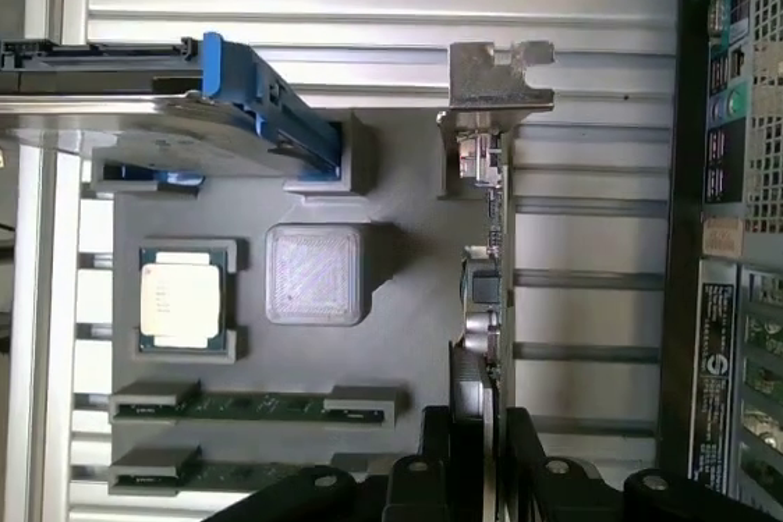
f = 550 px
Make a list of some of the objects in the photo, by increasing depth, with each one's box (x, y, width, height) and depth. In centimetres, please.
cpu processor: [135, 239, 102, 123], 27.6 cm
gray plastic tray: [113, 110, 373, 352], 28.6 cm

